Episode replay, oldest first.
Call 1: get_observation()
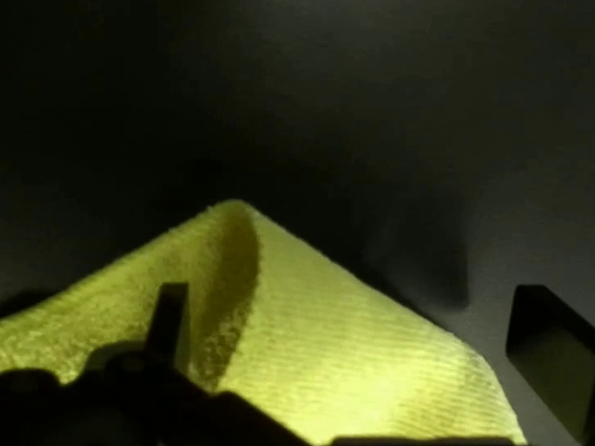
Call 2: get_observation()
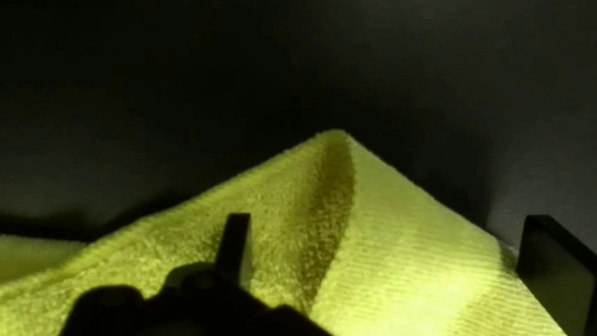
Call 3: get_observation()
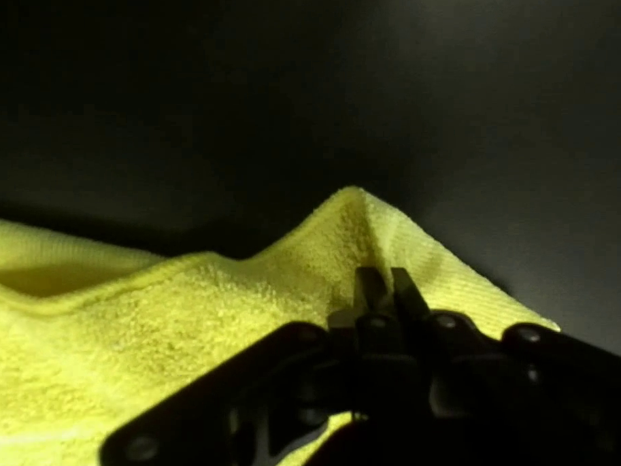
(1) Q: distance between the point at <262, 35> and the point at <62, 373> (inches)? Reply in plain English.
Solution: The 3D distance between the point at <262, 35> and the point at <62, 373> comes to 5.4 inches.
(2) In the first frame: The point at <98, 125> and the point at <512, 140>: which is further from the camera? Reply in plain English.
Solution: Of the point at <98, 125> and the point at <512, 140>, the one with the larger depth is the point at <512, 140>.
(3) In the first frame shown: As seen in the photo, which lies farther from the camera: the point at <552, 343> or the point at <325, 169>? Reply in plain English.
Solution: Seen from the camera, of the point at <552, 343> and the point at <325, 169> the further one is the point at <325, 169>.
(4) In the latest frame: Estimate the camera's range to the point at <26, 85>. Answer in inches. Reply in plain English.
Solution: In camera coordinates, the point at <26, 85> has a depth of 6.6 inches.
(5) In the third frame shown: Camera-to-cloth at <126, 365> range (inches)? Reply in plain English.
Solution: From where the picture was taken, the cloth at <126, 365> is about 6.8 inches away.
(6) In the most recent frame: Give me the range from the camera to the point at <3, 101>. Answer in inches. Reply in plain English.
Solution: The z-distance from the camera to the point at <3, 101> is 6.6 inches.
